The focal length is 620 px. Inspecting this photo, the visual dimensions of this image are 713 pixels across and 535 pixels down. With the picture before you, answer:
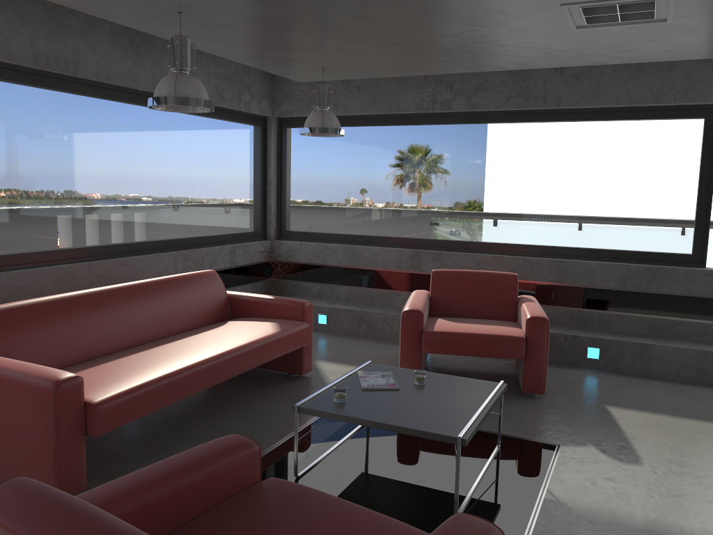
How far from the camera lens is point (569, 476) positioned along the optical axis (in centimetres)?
359

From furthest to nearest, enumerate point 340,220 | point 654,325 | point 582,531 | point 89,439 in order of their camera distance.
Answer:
point 340,220
point 654,325
point 89,439
point 582,531

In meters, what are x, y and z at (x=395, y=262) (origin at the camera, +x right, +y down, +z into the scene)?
(0.44, -0.05, 6.96)

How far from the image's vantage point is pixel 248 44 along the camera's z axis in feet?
14.7

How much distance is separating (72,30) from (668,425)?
5.36m

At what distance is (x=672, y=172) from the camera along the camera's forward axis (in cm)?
586

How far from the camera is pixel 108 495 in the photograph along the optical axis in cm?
190

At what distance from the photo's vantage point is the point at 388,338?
6.67 metres

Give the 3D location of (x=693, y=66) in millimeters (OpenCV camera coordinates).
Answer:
(3022, -1800, 5531)

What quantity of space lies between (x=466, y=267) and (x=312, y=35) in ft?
10.7

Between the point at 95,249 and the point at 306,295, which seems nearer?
the point at 95,249

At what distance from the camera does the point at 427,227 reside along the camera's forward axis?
695cm

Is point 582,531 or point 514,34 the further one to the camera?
point 514,34

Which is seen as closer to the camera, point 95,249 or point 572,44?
point 572,44

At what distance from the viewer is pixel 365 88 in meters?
6.88

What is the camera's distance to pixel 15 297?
4544mm

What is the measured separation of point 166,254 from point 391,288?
98.4 inches

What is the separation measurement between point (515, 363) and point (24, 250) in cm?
420

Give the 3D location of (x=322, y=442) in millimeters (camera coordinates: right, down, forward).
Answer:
(-223, 1128, 3994)

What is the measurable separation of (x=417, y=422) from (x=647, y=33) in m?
2.82

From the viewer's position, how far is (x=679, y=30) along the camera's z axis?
3816 millimetres

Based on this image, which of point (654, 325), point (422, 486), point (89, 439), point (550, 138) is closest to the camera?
point (422, 486)

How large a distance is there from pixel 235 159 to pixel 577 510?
5260 mm
